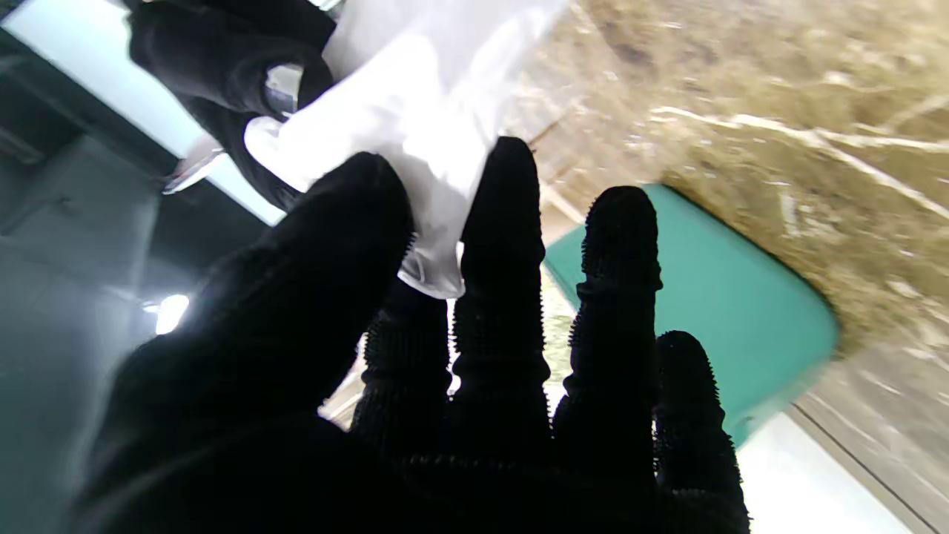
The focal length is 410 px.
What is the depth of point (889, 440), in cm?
35.3
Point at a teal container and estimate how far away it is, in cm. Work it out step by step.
Position in the image: (736, 299)
Opposite edges: (672, 329), (774, 258)
Size in the image = √((774 - 672)² + (329 - 258)²) = 124 px
Real size ≈ 9.7 cm
Depth = focal length × real size / size in the image = 410 × 9.7 / 124 = 32.1 cm
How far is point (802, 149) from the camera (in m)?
0.228
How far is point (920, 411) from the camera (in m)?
0.289
